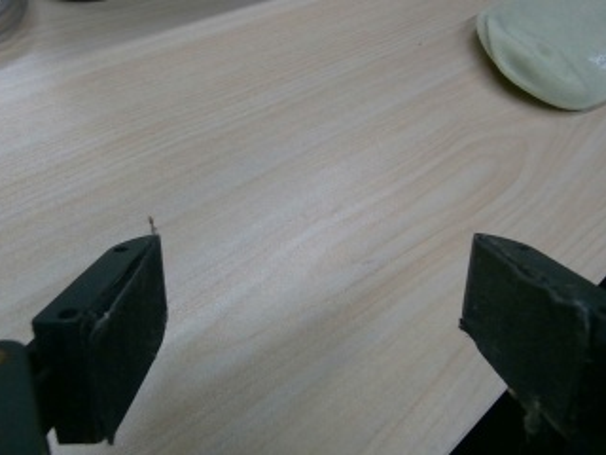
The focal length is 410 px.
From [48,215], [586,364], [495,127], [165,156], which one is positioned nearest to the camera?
[586,364]

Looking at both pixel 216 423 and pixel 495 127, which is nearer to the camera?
pixel 216 423

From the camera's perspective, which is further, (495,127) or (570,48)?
(570,48)

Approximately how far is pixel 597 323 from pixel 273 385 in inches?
3.26

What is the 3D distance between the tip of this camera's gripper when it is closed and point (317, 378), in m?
0.038

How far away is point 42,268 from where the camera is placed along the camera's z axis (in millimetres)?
123

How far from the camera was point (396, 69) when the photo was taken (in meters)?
0.209

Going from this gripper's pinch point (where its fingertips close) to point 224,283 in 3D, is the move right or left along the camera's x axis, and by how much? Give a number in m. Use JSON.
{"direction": "left", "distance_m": 0.030}

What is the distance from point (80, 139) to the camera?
0.150 m

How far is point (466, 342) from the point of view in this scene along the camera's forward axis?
13.8 centimetres

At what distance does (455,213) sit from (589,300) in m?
0.102

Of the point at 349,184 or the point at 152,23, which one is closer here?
the point at 349,184

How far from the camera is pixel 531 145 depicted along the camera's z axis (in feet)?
0.646

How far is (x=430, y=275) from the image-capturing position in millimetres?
148

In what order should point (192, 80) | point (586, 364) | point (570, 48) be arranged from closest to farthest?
point (586, 364), point (192, 80), point (570, 48)

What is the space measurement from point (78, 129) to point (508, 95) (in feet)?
0.666

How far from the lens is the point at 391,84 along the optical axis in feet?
0.661

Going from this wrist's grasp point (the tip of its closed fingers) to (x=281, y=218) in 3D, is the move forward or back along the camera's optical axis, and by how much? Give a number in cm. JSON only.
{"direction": "forward", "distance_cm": 3.5}

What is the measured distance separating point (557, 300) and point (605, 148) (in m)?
0.180

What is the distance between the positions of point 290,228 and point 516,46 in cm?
18.4

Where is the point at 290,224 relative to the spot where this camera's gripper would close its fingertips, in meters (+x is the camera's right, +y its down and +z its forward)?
(-0.009, -0.009, 0.035)

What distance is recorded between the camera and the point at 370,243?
0.495 ft

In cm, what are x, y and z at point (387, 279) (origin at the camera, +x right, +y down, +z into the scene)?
(2.9, 1.8, 14.4)

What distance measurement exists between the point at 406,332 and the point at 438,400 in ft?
0.072

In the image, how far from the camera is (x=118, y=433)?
10.5 centimetres

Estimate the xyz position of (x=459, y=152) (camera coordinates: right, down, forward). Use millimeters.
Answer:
(69, -33, 185)

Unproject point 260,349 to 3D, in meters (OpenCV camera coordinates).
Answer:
(-0.013, 0.037, 0.123)
